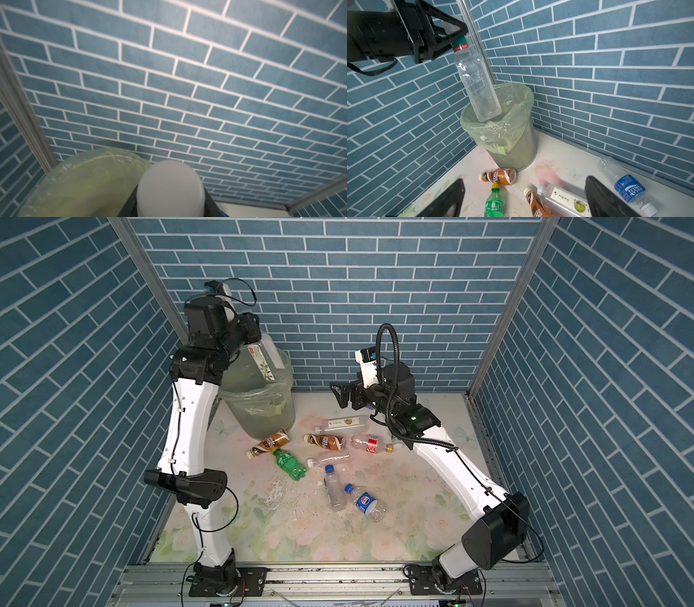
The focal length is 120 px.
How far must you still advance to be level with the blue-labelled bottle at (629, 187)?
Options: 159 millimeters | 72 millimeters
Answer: 159 millimeters
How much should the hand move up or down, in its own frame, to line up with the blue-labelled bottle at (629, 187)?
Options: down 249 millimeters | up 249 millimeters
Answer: down 249 millimeters
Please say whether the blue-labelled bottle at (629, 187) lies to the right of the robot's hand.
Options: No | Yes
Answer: Yes
